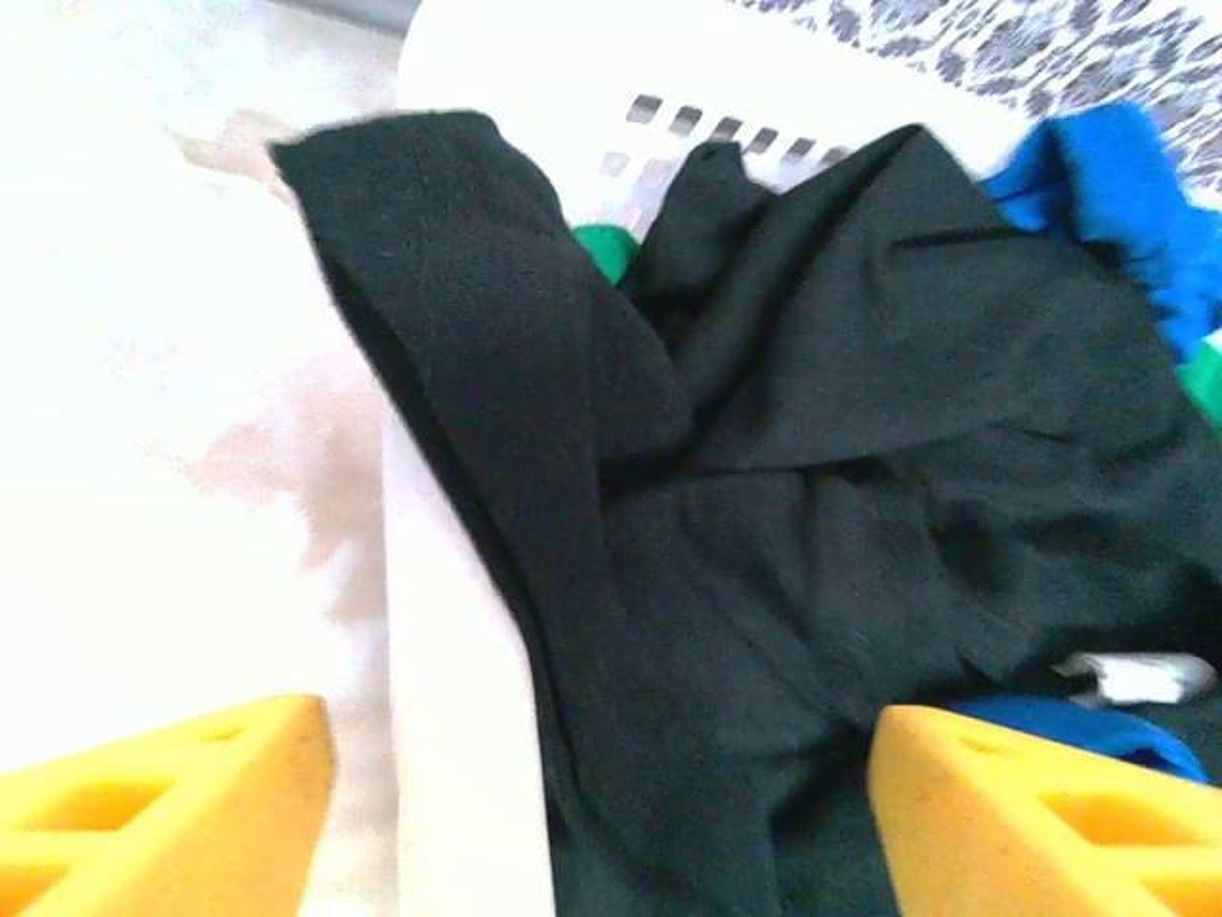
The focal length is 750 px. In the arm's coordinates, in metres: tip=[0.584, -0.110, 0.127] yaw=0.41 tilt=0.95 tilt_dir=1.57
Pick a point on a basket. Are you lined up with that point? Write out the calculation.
Basket: at (604, 90)
Where the gripper would land if lowered straight down: (555, 742)
Gap right in the image ~ 0.003 m
Gap up in the image ~ 0.119 m
Image right, in the arm's axes = (cos(yaw), sin(yaw)) = (cos(0.41), sin(0.41)) = (0.917, 0.399)
Image up, in the arm's axes = (-sin(yaw), cos(yaw)) = (-0.399, 0.917)
Move = gap right * image right + gap up * image up = 0.003 * (0.917, 0.399) + 0.119 * (-0.399, 0.917) = (-0.045, 0.110) m
Goal = tip + move = (0.584, -0.110) + (-0.045, 0.110) = (0.539, 0.000) m
Distance to move = sqrt((-0.045)**2 + 0.110**2) = 0.119 m
Lined up (within 0.02 m)? 0.119 >= 0.02, so no
